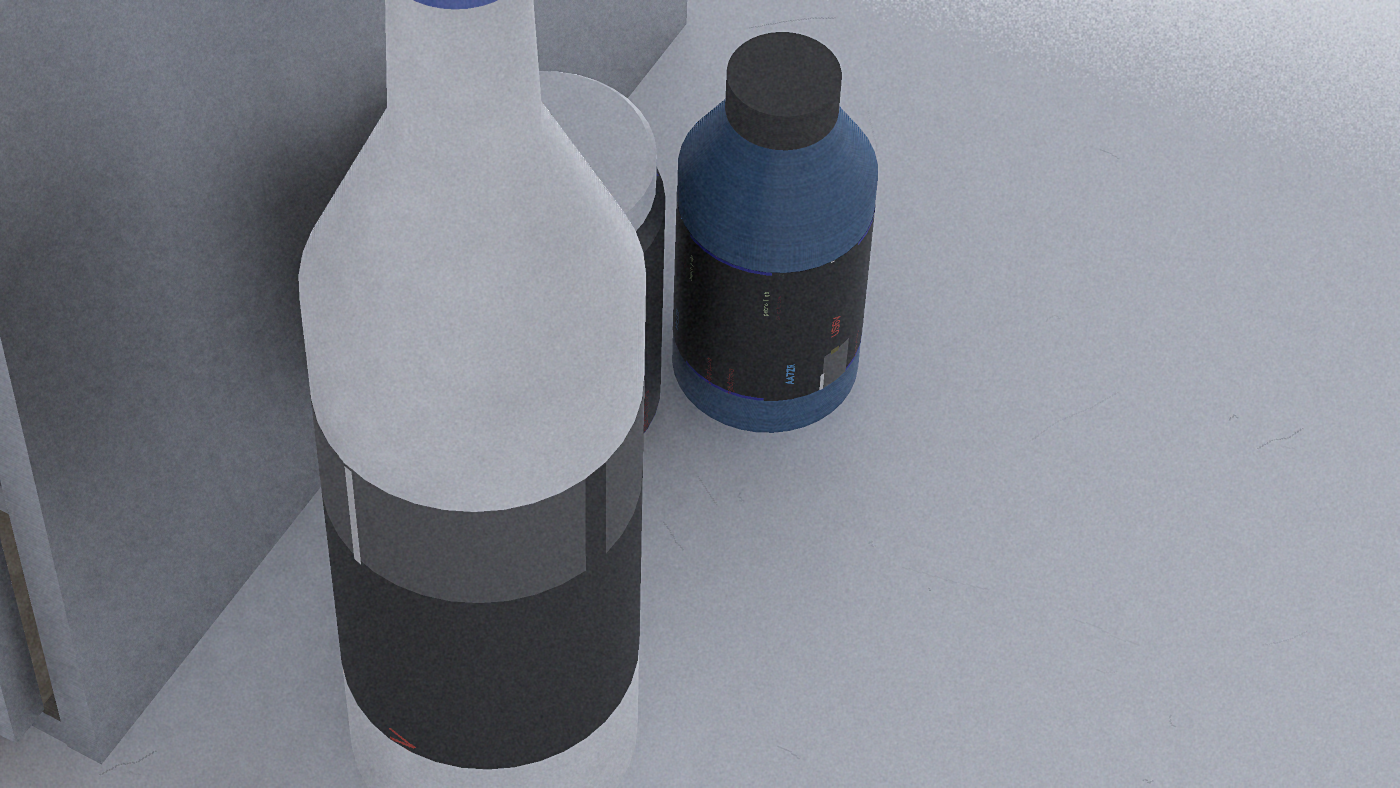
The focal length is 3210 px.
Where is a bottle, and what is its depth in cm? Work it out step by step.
Position in the image: (773, 241)
Edges: (676, 227), (871, 236)
Size in the image = √((871 - 676)² + (236 - 227)²) = 195 px
Real size ≈ 5.3 cm
Distance = focal length × real size / size in the image = 3210 × 5.3 / 195 = 87.2 cm
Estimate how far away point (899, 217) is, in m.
0.961
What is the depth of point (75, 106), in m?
0.685
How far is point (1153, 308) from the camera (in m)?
0.942
